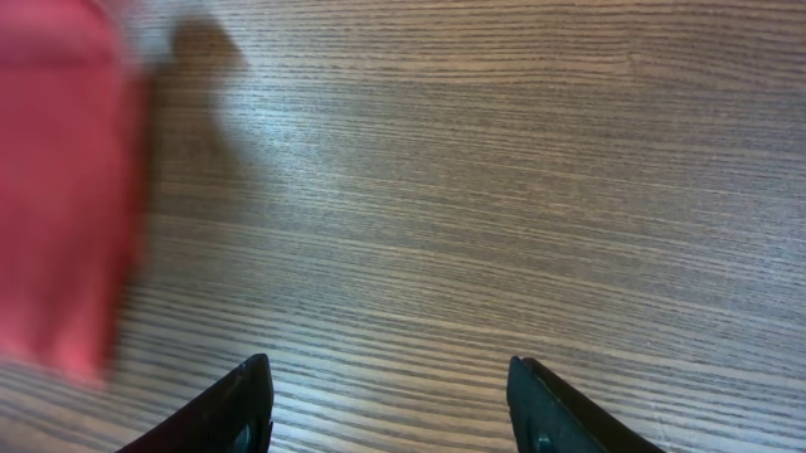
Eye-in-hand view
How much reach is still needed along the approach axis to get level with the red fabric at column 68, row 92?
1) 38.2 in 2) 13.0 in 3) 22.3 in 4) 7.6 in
4) 7.6 in
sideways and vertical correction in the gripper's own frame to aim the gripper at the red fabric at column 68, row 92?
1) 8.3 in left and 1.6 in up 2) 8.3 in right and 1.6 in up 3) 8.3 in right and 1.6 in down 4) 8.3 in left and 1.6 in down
1) 8.3 in left and 1.6 in up
